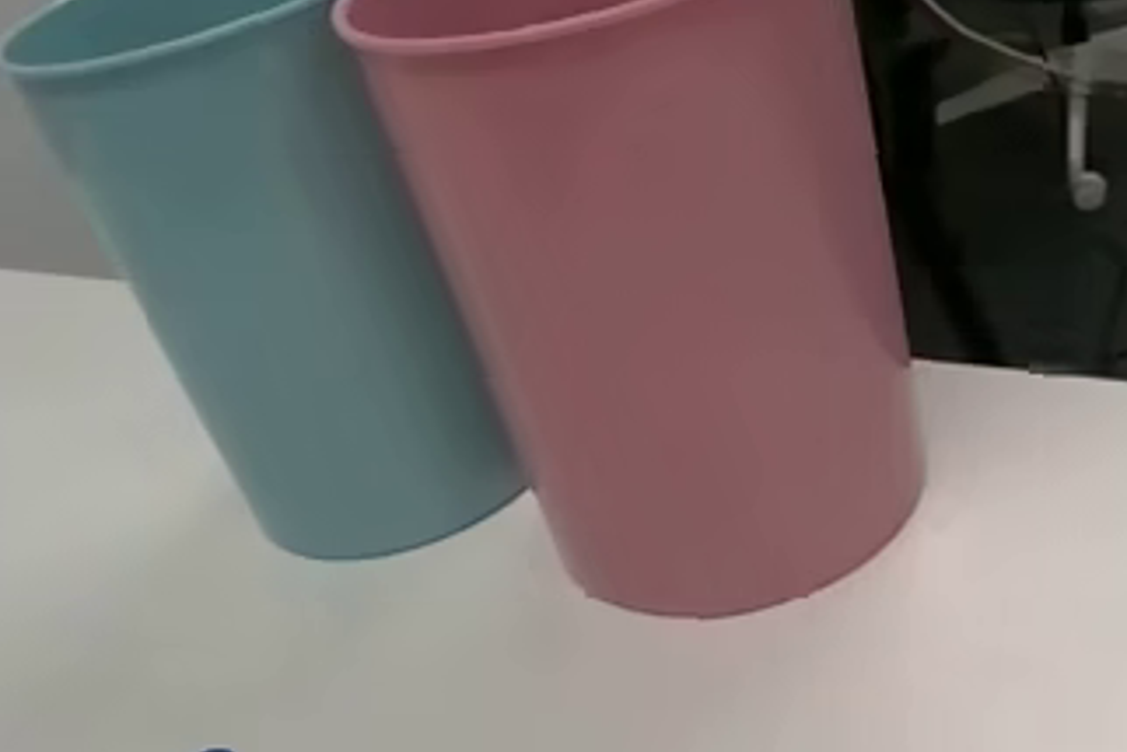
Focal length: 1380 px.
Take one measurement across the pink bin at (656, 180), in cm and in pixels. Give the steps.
Physical span ~ 14.0 cm
Edge pixels: (458, 289), (880, 205)
Apparent span = sqrt((880 - 458)**2 + (289 - 205)**2) = 430 px
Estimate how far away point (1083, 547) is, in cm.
47.8
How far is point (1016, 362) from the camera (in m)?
2.052
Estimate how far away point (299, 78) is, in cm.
46.0
